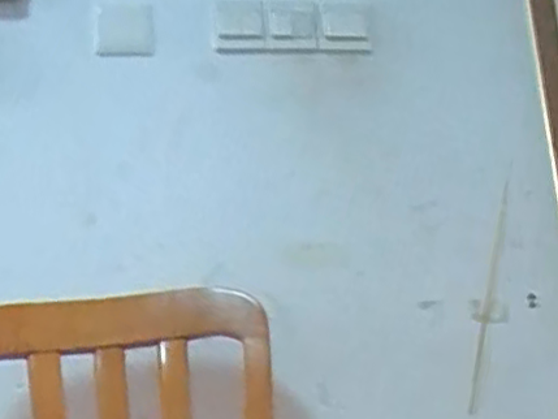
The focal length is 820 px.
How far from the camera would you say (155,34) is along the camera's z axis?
1391 millimetres

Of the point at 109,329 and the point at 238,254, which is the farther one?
the point at 238,254

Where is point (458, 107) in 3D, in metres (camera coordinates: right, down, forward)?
(0.291, -0.165, 1.309)

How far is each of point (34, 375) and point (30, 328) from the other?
0.061 m

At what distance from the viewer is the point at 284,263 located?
1.318 metres

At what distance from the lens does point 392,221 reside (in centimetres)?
133.1

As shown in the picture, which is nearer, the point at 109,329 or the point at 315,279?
the point at 109,329

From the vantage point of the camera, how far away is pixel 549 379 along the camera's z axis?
1359 millimetres

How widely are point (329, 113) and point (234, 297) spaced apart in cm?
36.6

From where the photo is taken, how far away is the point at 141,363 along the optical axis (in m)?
1.149

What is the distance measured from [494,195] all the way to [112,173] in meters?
0.628

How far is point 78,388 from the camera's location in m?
1.118

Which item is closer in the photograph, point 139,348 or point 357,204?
point 139,348

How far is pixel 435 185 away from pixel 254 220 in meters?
0.301

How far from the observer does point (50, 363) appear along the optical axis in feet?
3.643

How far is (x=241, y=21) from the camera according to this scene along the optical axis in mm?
1403

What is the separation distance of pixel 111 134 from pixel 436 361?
25.58 inches

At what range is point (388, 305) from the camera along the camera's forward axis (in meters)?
1.304

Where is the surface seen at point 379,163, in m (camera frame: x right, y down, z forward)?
(0.165, -0.076, 1.338)

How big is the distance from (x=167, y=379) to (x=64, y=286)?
24.8 centimetres

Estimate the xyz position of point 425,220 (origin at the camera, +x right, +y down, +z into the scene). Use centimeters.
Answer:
(24.2, 1.8, 133.9)
